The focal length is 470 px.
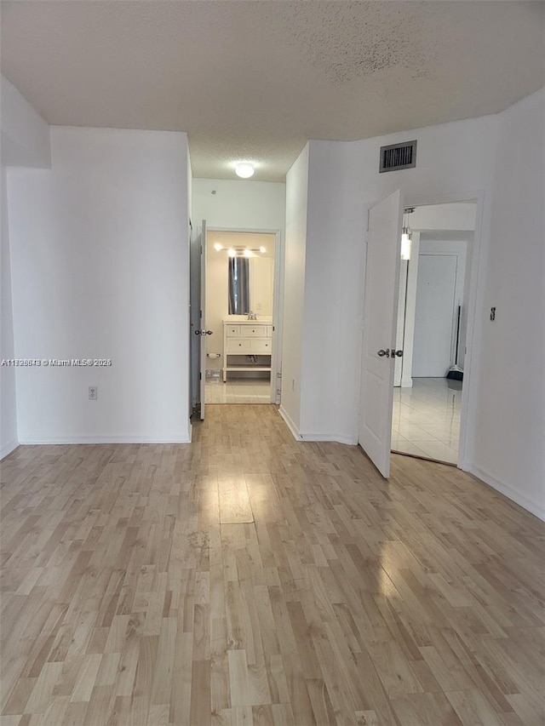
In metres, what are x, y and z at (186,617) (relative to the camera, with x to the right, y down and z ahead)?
(-0.34, 1.01, 1.89)

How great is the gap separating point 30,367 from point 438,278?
6.33 metres

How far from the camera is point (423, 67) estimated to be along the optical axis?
2.66 meters

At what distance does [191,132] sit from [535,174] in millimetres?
2551

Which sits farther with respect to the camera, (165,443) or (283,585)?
(165,443)

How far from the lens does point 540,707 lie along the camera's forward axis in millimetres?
1495

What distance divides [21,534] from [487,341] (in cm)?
319

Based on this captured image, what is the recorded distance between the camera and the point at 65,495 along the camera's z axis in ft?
9.90

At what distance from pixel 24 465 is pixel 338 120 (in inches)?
136

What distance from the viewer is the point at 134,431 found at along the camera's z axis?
164 inches

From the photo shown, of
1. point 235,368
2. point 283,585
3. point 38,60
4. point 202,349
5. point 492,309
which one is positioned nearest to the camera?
point 283,585

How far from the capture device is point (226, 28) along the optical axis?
90.2 inches

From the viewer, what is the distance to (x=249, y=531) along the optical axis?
259cm

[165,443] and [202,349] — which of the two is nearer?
[165,443]

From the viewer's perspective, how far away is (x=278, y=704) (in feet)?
4.89

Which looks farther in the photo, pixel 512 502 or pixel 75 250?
pixel 75 250

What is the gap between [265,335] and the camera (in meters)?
7.27

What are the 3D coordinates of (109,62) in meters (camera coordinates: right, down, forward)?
(-0.92, -1.69, 2.66)

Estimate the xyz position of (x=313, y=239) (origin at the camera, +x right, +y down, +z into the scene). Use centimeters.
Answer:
(36, -107, 411)

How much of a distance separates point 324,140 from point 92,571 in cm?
356

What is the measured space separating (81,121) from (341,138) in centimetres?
206

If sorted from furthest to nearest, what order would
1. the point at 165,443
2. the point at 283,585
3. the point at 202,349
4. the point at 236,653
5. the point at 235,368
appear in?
the point at 235,368
the point at 202,349
the point at 165,443
the point at 283,585
the point at 236,653

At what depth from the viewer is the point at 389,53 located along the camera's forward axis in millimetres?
2523
